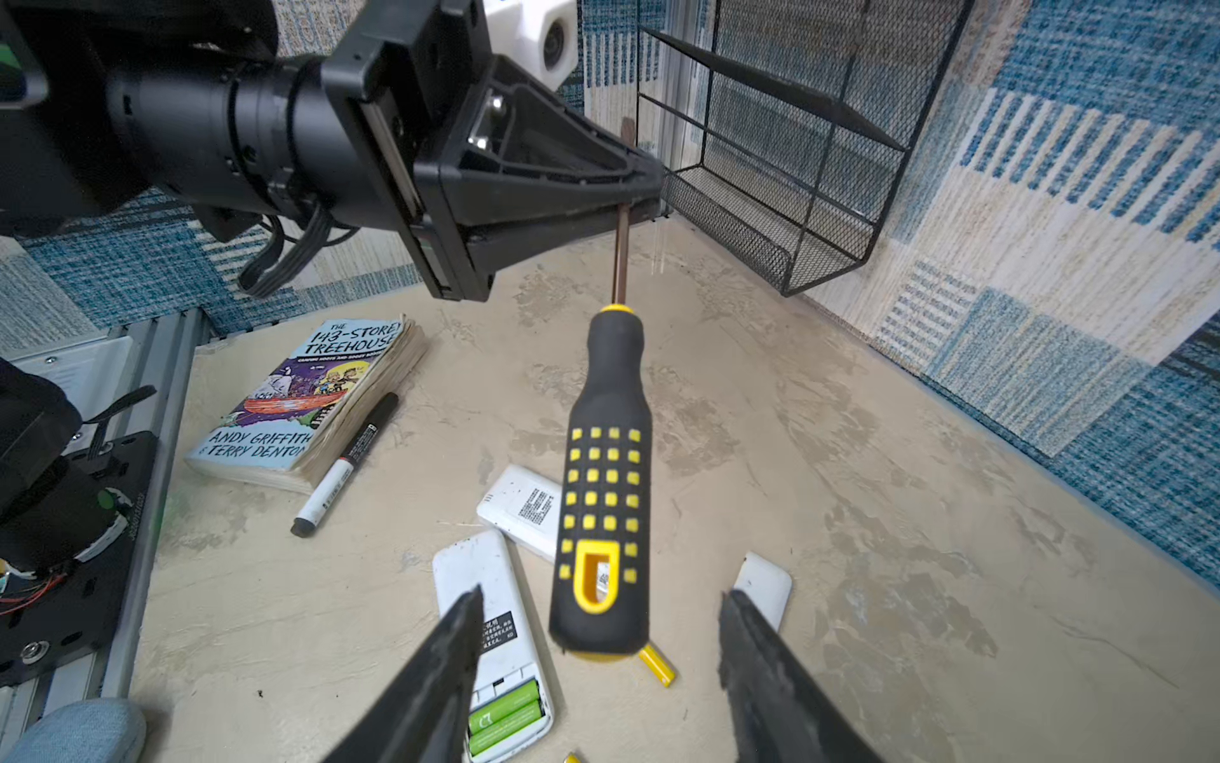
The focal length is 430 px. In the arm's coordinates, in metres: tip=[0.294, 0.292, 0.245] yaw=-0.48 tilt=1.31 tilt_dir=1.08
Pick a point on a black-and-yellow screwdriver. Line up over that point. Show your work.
Black-and-yellow screwdriver: at (604, 488)
Going straight down, the gripper lands at: (598, 622)
Gap right in the image ~ 0.001 m
Gap up in the image ~ 0.022 m
Image right, in the arm's axes = (cos(yaw), sin(yaw)) = (cos(-0.48), sin(-0.48)) = (0.887, -0.462)
Image up, in the arm's axes = (-sin(yaw), cos(yaw)) = (0.462, 0.887)
Move = gap right * image right + gap up * image up = 0.001 * (0.887, -0.462) + 0.022 * (0.462, 0.887) = (0.011, 0.019) m
Target = tip + move = (0.294, 0.292) + (0.011, 0.019) = (0.305, 0.311) m
Length of the move = sqrt(0.011**2 + 0.019**2) = 0.022 m
Lined up before the move (within 0.02 m)? 0.022 >= 0.02, so no
